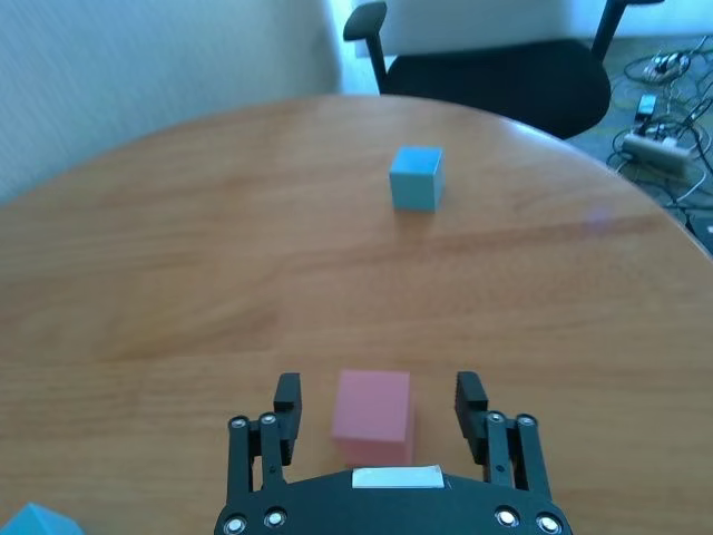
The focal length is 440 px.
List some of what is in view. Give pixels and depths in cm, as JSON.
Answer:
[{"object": "black office chair", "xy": [490, 66], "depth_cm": 114.3}, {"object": "pink block", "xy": [373, 414], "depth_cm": 17.5}]

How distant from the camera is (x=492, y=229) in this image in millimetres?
277

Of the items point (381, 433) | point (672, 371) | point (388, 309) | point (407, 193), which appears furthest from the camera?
point (407, 193)

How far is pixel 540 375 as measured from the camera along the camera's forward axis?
20.6 centimetres

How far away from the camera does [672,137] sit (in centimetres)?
144.1

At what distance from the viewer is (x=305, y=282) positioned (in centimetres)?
27.4

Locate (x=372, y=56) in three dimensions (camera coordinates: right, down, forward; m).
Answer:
(0.055, -0.559, 1.127)

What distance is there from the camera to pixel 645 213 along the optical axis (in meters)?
0.26

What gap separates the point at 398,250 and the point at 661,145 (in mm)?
1482

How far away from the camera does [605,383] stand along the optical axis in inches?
7.78

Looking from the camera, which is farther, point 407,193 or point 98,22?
point 98,22

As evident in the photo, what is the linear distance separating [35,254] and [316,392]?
0.918ft

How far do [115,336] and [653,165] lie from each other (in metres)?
1.63

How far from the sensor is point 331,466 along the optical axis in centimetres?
19.5

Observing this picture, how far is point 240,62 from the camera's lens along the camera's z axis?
787mm

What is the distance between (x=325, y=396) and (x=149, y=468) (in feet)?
0.30

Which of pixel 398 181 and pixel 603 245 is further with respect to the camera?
pixel 398 181

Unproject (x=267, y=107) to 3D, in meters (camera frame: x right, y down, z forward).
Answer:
(-0.086, -0.170, 0.452)
